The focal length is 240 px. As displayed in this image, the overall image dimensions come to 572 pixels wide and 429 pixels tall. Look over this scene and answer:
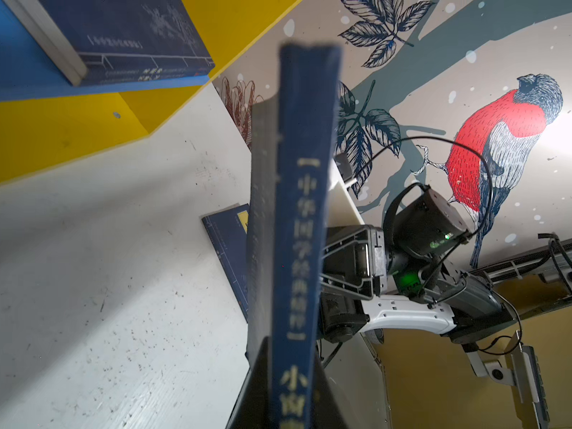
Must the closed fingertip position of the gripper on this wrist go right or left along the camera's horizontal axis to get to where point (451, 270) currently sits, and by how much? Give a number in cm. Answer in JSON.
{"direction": "right", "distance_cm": 25.5}

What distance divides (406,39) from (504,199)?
43.8 centimetres

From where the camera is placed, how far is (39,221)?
229 mm

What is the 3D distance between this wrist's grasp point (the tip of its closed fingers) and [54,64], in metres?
0.204

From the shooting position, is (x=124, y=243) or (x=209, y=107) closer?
(x=124, y=243)

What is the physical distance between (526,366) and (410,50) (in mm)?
671

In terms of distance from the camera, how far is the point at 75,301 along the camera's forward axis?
0.753ft

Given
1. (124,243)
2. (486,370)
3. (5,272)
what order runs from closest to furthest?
1. (5,272)
2. (124,243)
3. (486,370)

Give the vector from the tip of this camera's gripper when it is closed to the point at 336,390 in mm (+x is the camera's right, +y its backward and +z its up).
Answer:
(117, -470, -330)

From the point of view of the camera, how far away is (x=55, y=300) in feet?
0.716

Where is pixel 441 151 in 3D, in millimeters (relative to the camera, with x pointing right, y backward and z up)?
(386, -596, 148)

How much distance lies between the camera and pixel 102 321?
0.242 m

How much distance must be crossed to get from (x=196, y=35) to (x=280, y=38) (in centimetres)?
40.6

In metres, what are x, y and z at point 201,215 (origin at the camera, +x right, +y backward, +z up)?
(-0.145, -0.416, -0.001)

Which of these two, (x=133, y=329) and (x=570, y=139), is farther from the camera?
(x=570, y=139)

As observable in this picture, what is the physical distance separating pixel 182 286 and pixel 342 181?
248 mm

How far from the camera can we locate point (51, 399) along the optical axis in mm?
195

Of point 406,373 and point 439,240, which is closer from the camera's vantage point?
point 439,240

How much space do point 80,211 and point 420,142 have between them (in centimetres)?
67.6

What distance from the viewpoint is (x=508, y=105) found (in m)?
0.528

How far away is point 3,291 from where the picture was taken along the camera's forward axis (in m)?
0.194

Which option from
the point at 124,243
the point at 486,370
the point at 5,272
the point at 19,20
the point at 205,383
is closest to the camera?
the point at 19,20

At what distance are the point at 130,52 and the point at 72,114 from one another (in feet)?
0.553

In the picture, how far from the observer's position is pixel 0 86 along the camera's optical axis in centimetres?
12.1

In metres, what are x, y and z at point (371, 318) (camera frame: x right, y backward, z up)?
(0.156, -0.443, -0.176)

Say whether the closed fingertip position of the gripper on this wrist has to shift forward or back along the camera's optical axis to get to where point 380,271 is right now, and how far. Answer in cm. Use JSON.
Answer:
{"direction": "forward", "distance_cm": 14.7}

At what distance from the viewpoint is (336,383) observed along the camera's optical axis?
57.9cm
